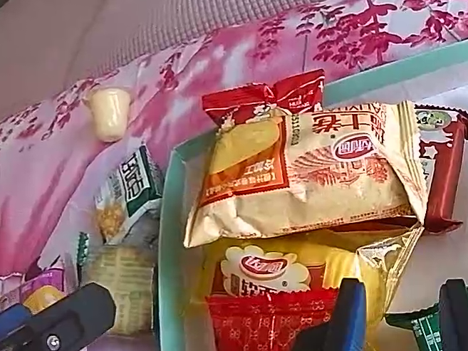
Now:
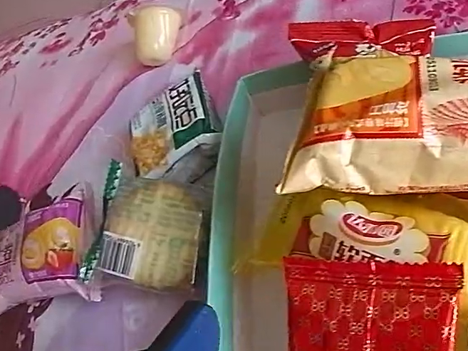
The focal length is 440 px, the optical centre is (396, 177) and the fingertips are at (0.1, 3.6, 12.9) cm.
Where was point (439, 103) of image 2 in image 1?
[299, 155]
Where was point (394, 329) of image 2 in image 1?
[290, 348]
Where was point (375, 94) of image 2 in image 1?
[250, 155]
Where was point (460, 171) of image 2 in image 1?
[329, 208]
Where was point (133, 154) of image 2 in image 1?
[99, 225]
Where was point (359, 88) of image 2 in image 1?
[237, 152]
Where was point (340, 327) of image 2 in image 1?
[251, 349]
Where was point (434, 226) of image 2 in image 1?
[318, 257]
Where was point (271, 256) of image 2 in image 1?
[201, 297]
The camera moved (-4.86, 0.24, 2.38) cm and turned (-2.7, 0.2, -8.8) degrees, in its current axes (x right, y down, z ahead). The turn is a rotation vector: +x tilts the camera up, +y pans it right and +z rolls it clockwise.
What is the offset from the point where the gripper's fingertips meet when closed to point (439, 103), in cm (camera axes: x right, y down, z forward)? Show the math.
Match in image 1: (299, 155)
Lens distortion: small
Corrected for the turn = (299, 155) rotated by (2.7, -0.2, 8.8) degrees = (303, 119)
Parallax in x = 303 - 439 = -136 px
Pixels from centre = 303 - 396 = -93 px
Depth = (focal length * move right - pixels from centre * move ahead) / parallax = (440 * (-4.86) - (-93) * 2.38) / (-136) = (-2138.4 - (-221.34)) / (-136) = -1917.06 / (-136) = 14.1 cm
Right of the camera = (x - centre x) * depth / focal length = (439 - 396) * 14.1 / 440 = 1.4 cm
Down from the camera = (y - centre y) * depth / focal length = (103 - 177) * 14.1 / 440 = -2.4 cm
Offset = (right, down, depth) - fingertips = (1.4, -2.4, 14.1) - (0.1, 3.6, 12.9) = (1.3, -6.0, 1.2) cm
Would the fingertips close on that exact spot? no
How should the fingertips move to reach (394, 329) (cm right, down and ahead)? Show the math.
Match in image 1: (290, 348)
Lens distortion: too large to triangulate
Estimated depth ≈ 13.3 cm
Right of the camera ≈ -0.1 cm
Down from the camera ≈ 4.8 cm
Offset = (right, down, depth) - fingertips = (-0.1, 4.8, 13.3) - (0.1, 3.6, 12.9) = (-0.2, 1.2, 0.4) cm
Would the fingertips close on that exact spot? maybe
